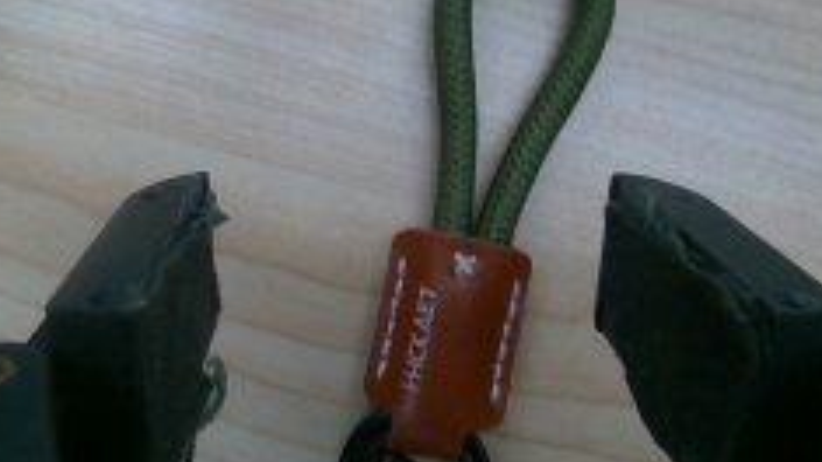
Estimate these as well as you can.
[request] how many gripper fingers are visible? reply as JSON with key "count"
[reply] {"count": 2}
[request] What does the brown leather tag near 449,337 measure across?
[reply] 2.4 cm.
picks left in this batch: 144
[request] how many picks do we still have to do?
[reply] There are 144 picks left in this batch.
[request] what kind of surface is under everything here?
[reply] It's a light-coloured surface with a wood grain pattern.
[request] Quick question, how long is the brown leather tag near 449,337?
[reply] 3.8 cm.
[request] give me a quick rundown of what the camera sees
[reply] Two dark gripper fingers come in from the left and right edges, with a brown tag between them. The tag has white stitching and lettering, a green braided cord loops out of its top, and something black is attached at the bottom. It's all over a pale wood-grain surface.
